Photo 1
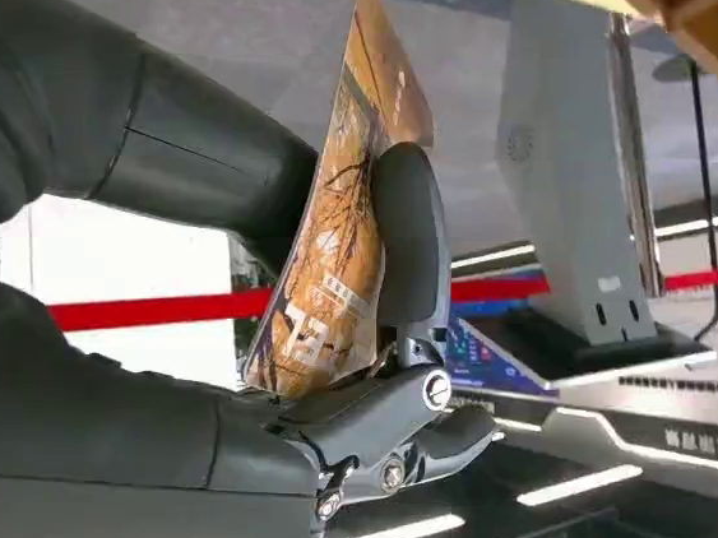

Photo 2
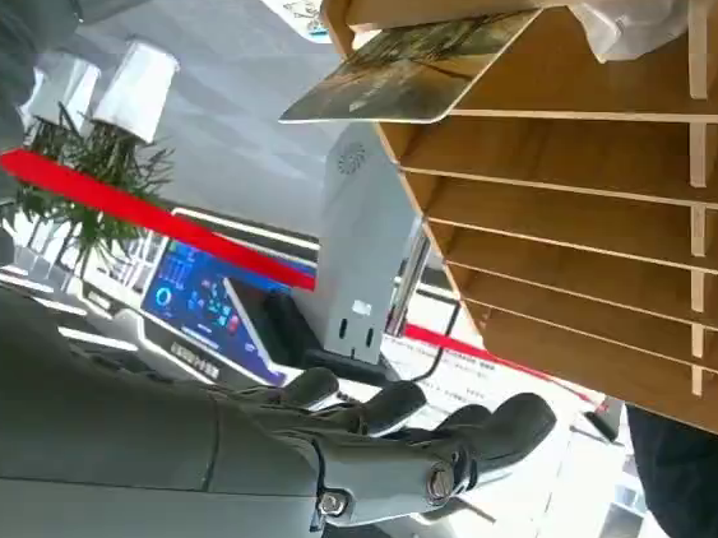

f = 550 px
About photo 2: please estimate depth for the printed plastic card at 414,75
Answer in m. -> 0.13 meters
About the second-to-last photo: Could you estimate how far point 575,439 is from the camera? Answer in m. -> 6.66 meters
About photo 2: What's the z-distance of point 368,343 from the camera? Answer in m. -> 1.40 meters
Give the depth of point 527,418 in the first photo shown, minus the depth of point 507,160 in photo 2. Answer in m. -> 7.25 meters
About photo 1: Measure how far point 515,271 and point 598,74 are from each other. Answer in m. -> 6.86 meters
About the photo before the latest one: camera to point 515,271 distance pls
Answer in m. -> 7.88 meters
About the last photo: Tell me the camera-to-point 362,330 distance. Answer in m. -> 1.38 meters
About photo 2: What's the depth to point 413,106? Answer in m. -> 0.12 meters
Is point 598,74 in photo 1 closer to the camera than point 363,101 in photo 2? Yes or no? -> no
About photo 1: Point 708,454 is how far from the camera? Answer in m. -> 5.21 meters
